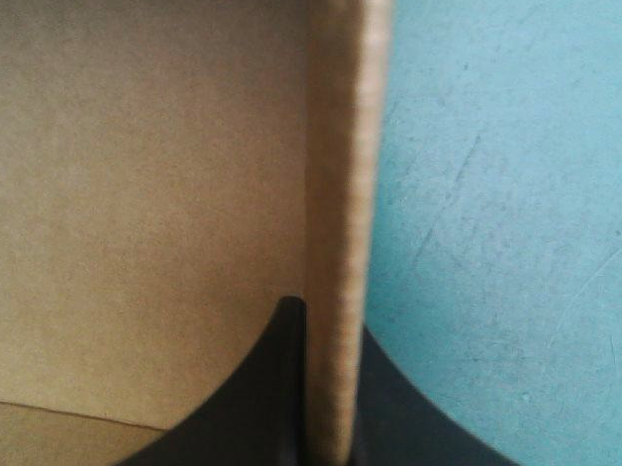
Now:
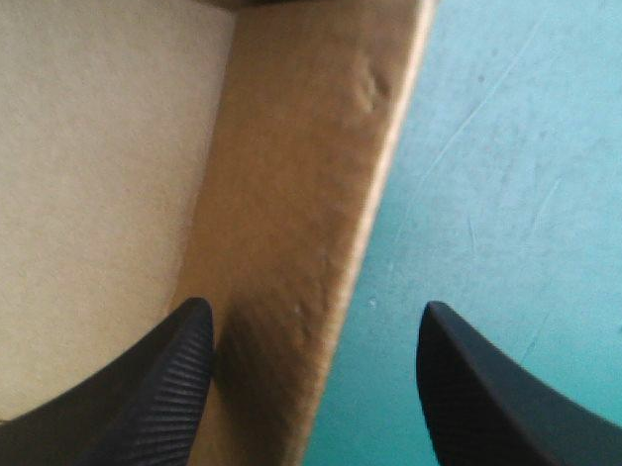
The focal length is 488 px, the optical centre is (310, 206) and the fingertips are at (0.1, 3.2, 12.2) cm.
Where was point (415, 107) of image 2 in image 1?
[564, 247]
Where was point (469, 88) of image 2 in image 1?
[609, 238]
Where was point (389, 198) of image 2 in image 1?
[542, 311]
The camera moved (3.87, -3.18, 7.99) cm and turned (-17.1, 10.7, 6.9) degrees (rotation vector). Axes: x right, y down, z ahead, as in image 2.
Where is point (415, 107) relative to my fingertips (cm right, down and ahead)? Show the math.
Same point in image 1: (564, 247)
Lens distortion: small
Without the rotation = (564, 247) rotated by (17.1, -10.7, -6.9) degrees = (456, 78)
Parallax in x = 456 - 415 = 41 px
Pixels from centre = 456 - 310 = 146 px
Depth = (focal length * move right - pixels from centre * move ahead) / parallax = (488 * 3.87 - 146 * 7.99) / 41 = (1888.56 - 1166.54) / 41 = 722.02 / 41 = 17.6 cm
Right of the camera = (x - centre x) * depth / focal length = (415 - 310) * 17.6 / 488 = 3.8 cm
Down from the camera = (y - centre y) * depth / focal length = (107 - 206) * 17.6 / 488 = -3.6 cm
Offset = (right, down, depth) - fingertips = (3.8, -3.6, 17.6) - (0.1, 3.2, 12.2) = (3.7, -6.8, 5.4) cm
Is that point where the fingertips would close? no
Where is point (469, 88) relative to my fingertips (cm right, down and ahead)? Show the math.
Same point in image 1: (609, 238)
Lens distortion: small, but the shift is too small to rely on once the turn is undone
Depth ~ 17.5 cm
Right of the camera = (x - centre x) * depth / focal length = (469 - 310) * 17.5 / 488 = 5.7 cm
Down from the camera = (y - centre y) * depth / focal length = (88 - 206) * 17.5 / 488 = -4.2 cm
Offset = (right, down, depth) - fingertips = (5.7, -4.2, 17.5) - (0.1, 3.2, 12.2) = (5.6, -7.4, 5.3) cm
Is that point where the fingertips would close? no
